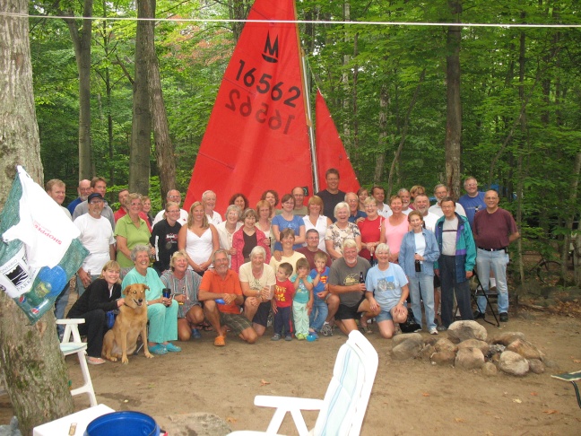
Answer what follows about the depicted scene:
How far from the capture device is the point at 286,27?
25.1 feet

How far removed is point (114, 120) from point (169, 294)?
16459 mm

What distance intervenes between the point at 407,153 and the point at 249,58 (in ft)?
16.4

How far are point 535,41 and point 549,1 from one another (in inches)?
81.0

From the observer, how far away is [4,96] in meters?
3.30

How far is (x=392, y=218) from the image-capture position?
6.84 m

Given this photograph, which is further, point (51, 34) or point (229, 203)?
point (51, 34)

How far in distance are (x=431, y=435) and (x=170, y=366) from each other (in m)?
2.48

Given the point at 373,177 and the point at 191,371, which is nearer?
the point at 191,371

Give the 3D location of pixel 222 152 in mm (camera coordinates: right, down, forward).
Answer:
(-903, -867, 7781)

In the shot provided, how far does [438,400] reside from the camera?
4.67 metres

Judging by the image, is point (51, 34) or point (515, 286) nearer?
point (515, 286)

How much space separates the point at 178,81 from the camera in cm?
2091

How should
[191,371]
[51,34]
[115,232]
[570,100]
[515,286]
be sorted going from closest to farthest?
[191,371], [115,232], [515,286], [570,100], [51,34]

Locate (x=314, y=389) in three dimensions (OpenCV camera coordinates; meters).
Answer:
(0.20, 1.43, 4.86)

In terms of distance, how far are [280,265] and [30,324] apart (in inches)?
129

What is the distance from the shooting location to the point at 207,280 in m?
6.19

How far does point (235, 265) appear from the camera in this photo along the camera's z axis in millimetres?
6602

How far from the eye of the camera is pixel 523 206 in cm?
920

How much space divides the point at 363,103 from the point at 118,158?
11308 millimetres

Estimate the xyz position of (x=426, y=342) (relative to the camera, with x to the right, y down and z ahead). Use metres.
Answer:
(1.38, 1.27, 5.95)

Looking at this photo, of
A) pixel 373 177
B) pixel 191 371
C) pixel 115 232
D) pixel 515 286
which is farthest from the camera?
pixel 373 177

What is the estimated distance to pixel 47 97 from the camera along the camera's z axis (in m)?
16.3
